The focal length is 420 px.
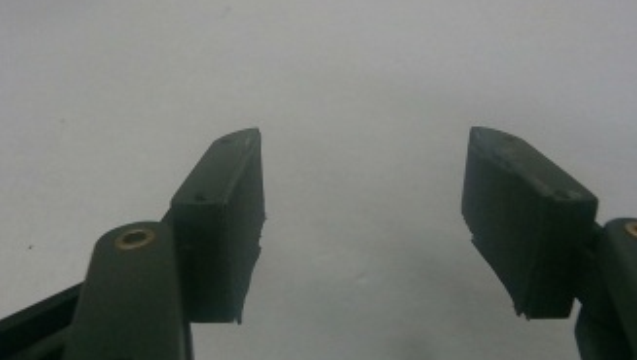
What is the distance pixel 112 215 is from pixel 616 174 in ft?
0.544

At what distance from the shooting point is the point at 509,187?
81mm

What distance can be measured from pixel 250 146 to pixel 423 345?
7.1 centimetres

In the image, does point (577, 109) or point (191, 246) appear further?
point (577, 109)

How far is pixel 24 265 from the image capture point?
138 millimetres

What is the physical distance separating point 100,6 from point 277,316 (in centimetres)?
17.2

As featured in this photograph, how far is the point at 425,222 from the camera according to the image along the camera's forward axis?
0.131 meters

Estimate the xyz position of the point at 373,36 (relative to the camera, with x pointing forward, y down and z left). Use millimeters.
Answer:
(173, -60, -23)

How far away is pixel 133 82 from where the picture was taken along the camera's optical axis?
0.174m

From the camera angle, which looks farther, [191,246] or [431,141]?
[431,141]

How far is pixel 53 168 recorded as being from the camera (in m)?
0.156

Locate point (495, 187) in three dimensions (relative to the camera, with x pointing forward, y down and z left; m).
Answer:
(0.086, 0.002, -0.037)

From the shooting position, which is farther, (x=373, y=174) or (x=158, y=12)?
(x=158, y=12)

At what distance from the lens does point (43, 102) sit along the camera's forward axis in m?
0.174

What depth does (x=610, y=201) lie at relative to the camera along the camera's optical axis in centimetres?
12.8

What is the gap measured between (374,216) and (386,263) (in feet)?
0.051

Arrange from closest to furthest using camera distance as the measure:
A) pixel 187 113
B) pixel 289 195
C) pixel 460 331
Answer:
1. pixel 460 331
2. pixel 289 195
3. pixel 187 113

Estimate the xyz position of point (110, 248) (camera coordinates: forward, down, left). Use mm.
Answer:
(70, 11, 33)

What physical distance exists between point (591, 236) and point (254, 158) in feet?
0.221

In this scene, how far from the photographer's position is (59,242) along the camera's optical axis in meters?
0.141

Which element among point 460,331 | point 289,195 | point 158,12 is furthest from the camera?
point 158,12

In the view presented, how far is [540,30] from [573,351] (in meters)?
0.122

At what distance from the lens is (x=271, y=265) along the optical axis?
0.130 meters
